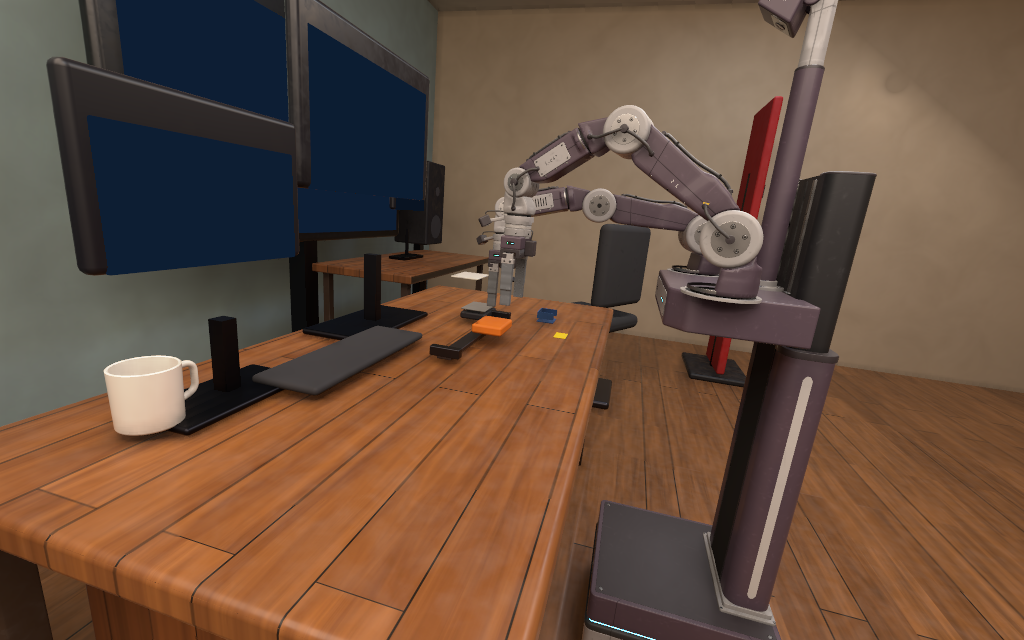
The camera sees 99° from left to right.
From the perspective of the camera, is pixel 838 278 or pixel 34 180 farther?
pixel 34 180

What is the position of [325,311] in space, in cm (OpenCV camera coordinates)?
(-105.4, -4.8, 246.0)

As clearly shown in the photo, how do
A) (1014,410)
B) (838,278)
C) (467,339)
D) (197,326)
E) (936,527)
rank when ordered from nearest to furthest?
(838,278)
(467,339)
(936,527)
(197,326)
(1014,410)

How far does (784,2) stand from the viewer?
2.830ft

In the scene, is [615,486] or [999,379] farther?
[999,379]

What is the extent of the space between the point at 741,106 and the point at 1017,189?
219.4 centimetres

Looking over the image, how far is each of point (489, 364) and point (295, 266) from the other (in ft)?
5.613

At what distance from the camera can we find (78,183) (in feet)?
1.763

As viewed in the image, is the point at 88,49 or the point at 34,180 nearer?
the point at 88,49

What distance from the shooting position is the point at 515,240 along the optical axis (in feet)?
3.175

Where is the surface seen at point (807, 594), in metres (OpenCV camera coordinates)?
(0.966, 0.898, 1.423)

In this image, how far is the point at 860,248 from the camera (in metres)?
3.811

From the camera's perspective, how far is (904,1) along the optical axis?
3.392 metres

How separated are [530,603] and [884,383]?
14.680 feet

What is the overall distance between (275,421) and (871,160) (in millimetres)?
4747

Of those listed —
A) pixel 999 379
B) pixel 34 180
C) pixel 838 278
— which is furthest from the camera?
pixel 999 379

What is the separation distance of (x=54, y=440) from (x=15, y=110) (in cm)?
170.8

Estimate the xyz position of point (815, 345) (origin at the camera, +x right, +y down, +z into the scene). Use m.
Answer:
(0.621, 0.052, 0.891)

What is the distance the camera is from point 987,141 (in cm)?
343.7

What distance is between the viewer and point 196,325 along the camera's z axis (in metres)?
2.335

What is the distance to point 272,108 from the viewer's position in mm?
1952

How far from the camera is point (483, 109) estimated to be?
4412 mm

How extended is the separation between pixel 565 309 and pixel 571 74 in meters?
3.259
